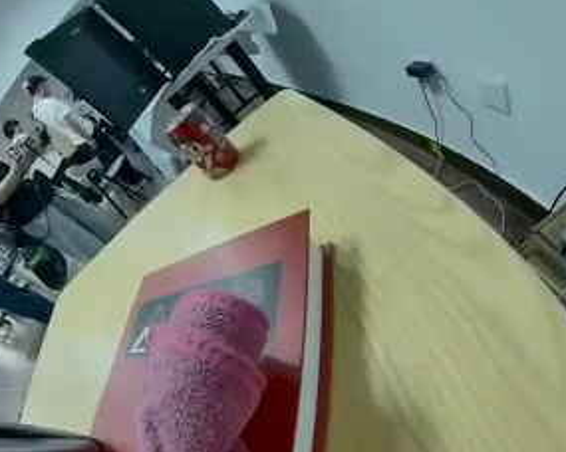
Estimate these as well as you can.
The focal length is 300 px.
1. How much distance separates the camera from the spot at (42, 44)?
80.2 cm
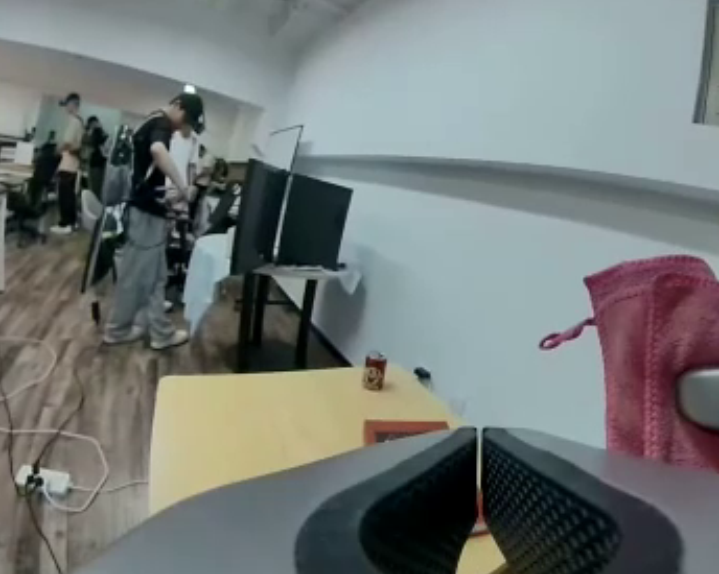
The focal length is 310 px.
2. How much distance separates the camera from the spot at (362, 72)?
236.6 cm
